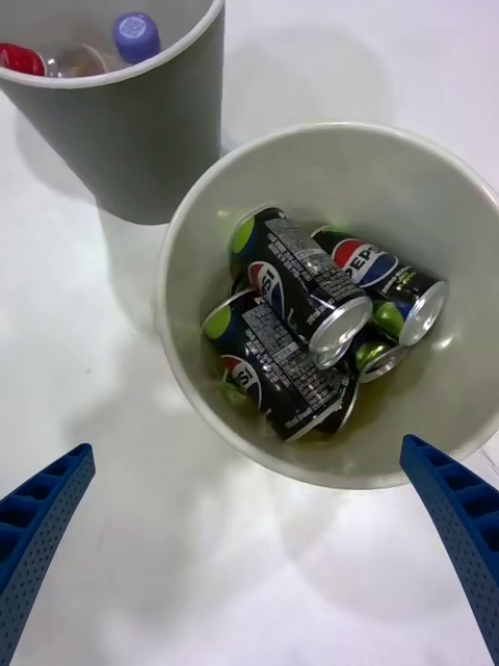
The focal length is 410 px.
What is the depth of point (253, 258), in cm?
28.5
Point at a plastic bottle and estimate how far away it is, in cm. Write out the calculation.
Position in the image: (135, 36)
Edges: (116, 45), (157, 28)
Apparent size = √((157 - 116)² + (45 - 28)²) = 44 px
Actual size ≈ 4.1 cm
Depth = focal length × actual size / apparent size = 410 × 4.1 / 44 = 38.2 cm
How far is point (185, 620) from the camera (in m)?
0.38
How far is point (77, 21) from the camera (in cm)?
36.4
